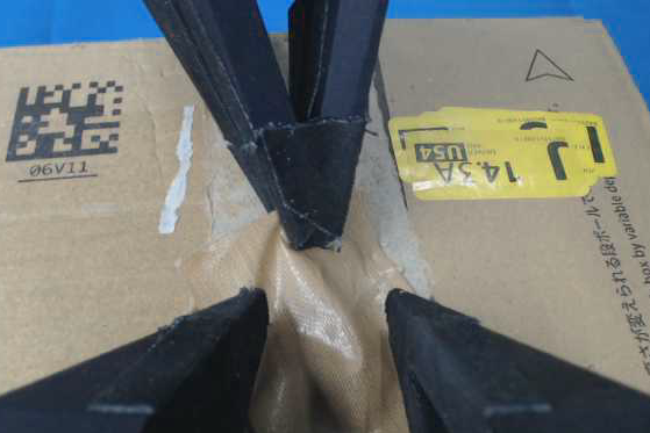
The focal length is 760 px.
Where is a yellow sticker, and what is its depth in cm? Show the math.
Location: (499, 152)
Endpoints: (394, 153), (613, 153)
Size in pixels = 613 − 394 = 219 px
True size ≈ 6.3 cm
Distance from the camera = focal length × true size ÷ size in pixels = 760 × 6.3 ÷ 219 = 21.9 cm
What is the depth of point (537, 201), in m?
0.198
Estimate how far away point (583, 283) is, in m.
0.185
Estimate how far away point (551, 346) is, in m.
0.174
